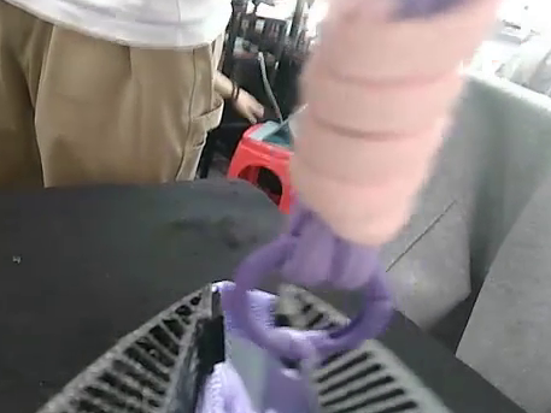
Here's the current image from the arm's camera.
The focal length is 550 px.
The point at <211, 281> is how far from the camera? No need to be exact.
54 centimeters.
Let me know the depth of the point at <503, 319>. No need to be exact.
65 centimeters.
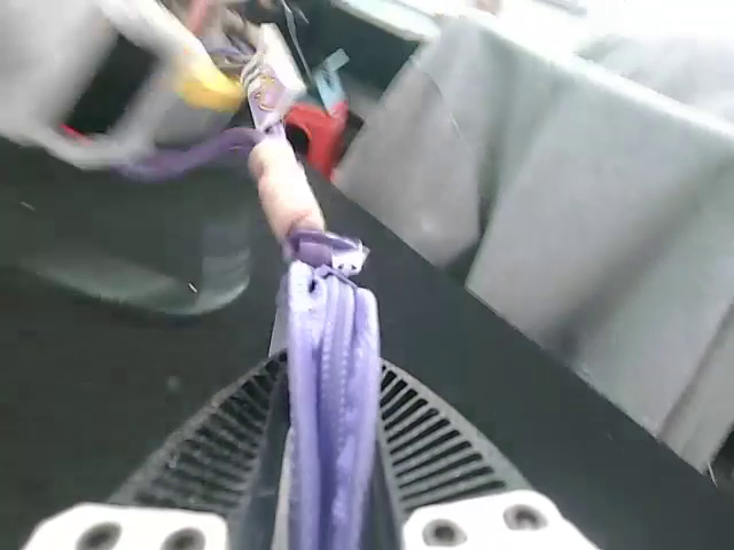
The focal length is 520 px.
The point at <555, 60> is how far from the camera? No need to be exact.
59 centimeters.
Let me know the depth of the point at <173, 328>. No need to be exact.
40 centimeters.
